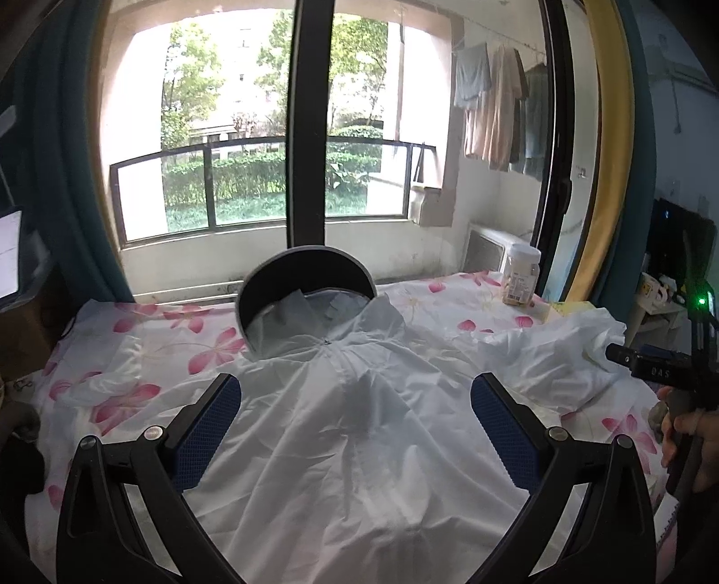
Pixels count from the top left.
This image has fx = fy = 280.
[request] As seen in the photo, which lies farther from the camera: the spot at (389, 159) or the spot at (451, 296)?
[reply] The spot at (389, 159), it's more distant.
[request] Between the spot at (244, 349) and the spot at (389, 159), what's the distance?
[reply] approx 199.2 cm
[request] Would you say the spot at (578, 218) sits under 45 cm away from the camera?
[reply] no
[request] Which is the closer of the two, the spot at (393, 269) or the spot at (244, 349)?
[reply] Looks like the spot at (244, 349).
[request] how far away is the spot at (424, 227) from the camera in this shot
[reply] 212.3 cm.
[request] From this vantage point, how far off is the spot at (315, 277)?
[reply] 48.0 cm or so.
